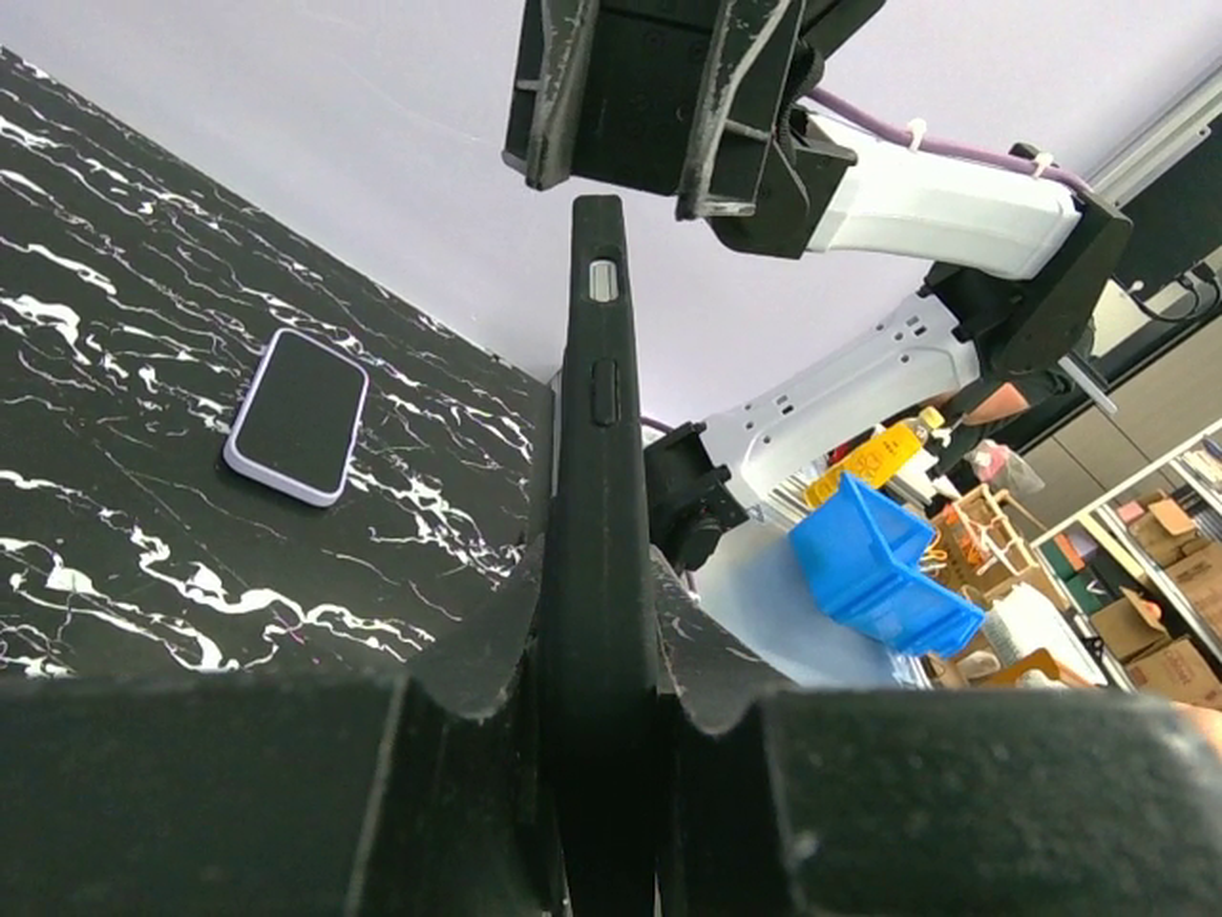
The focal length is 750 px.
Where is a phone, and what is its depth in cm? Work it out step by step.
Pixel: (291, 444)
Edges: (246, 393), (355, 440)
Apparent size = sqrt((355 - 246)^2 + (440 - 393)^2) = 119 px
Real size ≈ 7.7 cm
Depth = focal length * real size / apparent size = 750 * 7.7 / 119 = 48.5 cm
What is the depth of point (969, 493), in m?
3.880
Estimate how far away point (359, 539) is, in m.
0.488
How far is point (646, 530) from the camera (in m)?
0.095
